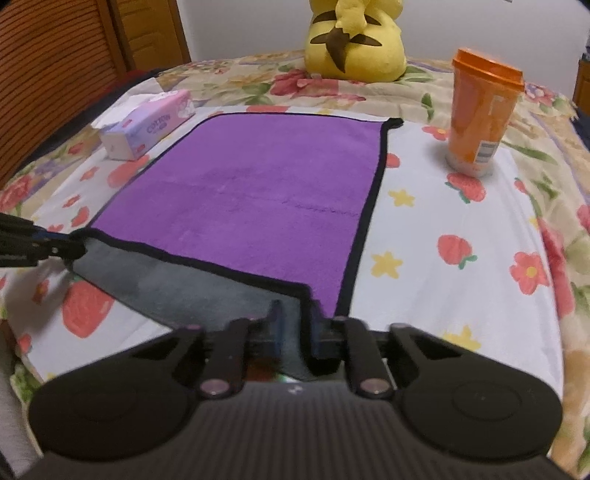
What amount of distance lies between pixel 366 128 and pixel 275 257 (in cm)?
23.0

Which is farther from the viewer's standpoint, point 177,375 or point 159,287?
point 159,287

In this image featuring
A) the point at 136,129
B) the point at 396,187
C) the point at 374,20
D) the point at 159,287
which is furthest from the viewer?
the point at 374,20

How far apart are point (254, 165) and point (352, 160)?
4.20 inches

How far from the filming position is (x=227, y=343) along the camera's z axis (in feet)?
0.253

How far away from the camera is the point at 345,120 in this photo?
0.349 m

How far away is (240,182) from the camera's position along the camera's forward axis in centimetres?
27.3

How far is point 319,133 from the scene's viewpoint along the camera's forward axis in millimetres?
328

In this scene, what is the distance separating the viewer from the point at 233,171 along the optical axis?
0.287m

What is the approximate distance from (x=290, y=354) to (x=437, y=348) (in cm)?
9.0

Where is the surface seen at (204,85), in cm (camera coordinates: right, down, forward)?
(-26.1, -44.2, 64.6)

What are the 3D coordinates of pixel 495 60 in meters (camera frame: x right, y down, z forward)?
(0.193, -0.178, 0.167)

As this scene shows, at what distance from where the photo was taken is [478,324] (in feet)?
0.503

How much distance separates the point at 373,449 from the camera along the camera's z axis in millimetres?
36

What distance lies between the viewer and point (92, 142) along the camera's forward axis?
48.2 cm

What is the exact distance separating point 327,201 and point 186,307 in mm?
147

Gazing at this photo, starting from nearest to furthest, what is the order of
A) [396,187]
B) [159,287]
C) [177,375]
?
[177,375], [159,287], [396,187]

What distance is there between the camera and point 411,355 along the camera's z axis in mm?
67

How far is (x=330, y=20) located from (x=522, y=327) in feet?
2.066

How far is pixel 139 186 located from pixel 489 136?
40.3 centimetres

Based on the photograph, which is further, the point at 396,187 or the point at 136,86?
the point at 136,86

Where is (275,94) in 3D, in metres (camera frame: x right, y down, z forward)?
(-0.047, -0.317, 0.520)

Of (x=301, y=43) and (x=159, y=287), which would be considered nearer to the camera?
(x=159, y=287)
